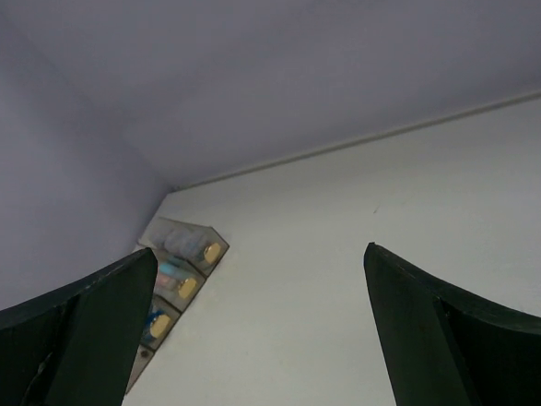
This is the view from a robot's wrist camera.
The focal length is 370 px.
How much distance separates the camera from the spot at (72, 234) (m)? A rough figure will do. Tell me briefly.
The spot at (72, 234) appears at a camera distance of 0.84m.
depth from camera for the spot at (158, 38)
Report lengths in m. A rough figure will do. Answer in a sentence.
The distance between the camera and the spot at (158, 38) comes out to 0.74m.
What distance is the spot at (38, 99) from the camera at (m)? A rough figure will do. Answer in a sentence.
From where the picture was taken, the spot at (38, 99) is about 0.83m away.
